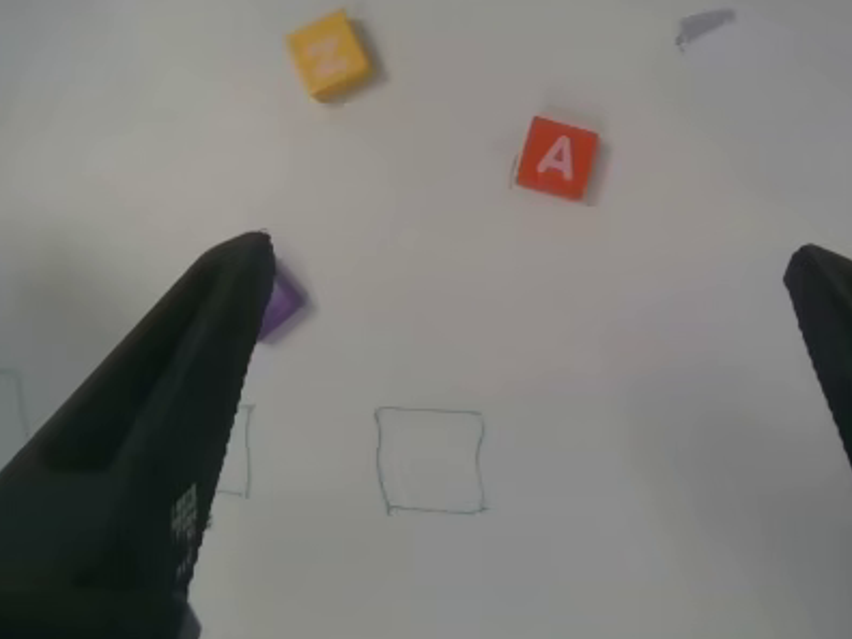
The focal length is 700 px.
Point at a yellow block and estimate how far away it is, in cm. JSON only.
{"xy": [334, 67], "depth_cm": 31.0}
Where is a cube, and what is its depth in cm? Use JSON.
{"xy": [562, 145], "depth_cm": 30.4}
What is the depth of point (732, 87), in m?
0.315
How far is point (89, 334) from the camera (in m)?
0.336
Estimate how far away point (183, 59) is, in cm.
33.1
